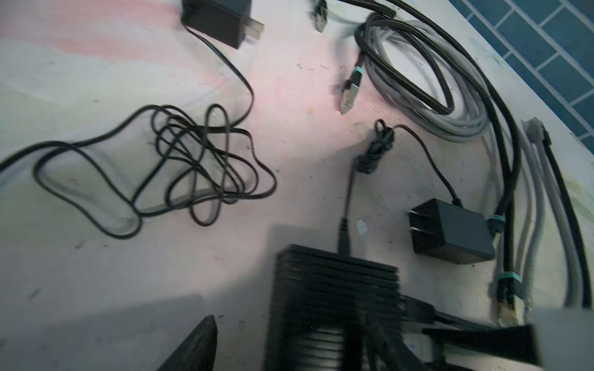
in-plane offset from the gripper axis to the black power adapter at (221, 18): 5cm to the left, then 14cm up.
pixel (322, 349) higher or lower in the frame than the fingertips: Lower.
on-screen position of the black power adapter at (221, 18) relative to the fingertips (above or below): Above.
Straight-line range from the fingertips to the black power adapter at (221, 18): 22cm.
